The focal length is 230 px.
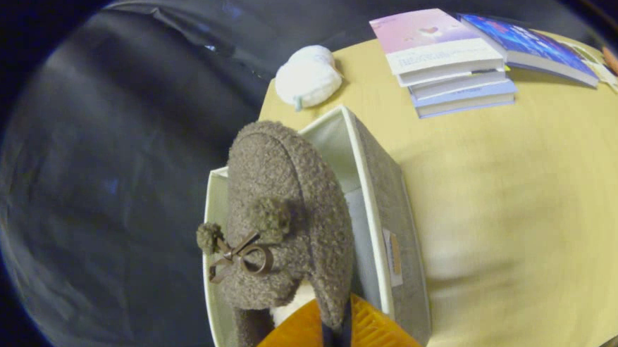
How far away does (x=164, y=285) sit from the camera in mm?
402

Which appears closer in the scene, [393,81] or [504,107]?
[504,107]

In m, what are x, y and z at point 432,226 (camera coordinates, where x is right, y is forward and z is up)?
(0.152, 0.250, -0.071)

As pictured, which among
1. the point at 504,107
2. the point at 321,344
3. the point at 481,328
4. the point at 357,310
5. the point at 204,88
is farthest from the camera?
the point at 204,88

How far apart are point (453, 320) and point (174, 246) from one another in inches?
22.36

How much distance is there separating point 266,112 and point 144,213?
0.420 metres

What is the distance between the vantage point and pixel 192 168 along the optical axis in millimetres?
544

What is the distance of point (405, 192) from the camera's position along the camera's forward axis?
0.899ft

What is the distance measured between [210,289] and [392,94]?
1.407 ft

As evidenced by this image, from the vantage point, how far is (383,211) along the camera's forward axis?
0.148 metres

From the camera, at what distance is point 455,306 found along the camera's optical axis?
18.7 centimetres

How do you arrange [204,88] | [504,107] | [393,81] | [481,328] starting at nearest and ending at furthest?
[481,328]
[504,107]
[393,81]
[204,88]

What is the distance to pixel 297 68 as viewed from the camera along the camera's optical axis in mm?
404

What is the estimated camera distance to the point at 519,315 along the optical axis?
0.127 m

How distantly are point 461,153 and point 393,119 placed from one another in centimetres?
13.0

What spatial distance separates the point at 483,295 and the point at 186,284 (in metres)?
0.596

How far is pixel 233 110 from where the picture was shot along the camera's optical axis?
697 millimetres

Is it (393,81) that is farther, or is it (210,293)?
(393,81)

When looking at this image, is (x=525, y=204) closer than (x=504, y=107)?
Yes

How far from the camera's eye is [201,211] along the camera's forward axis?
536mm

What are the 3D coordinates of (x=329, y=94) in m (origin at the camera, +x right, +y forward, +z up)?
(0.036, 0.437, 0.182)

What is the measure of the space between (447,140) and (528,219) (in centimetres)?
16.6

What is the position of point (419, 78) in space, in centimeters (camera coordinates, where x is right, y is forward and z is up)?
(13.7, 25.6, 15.1)
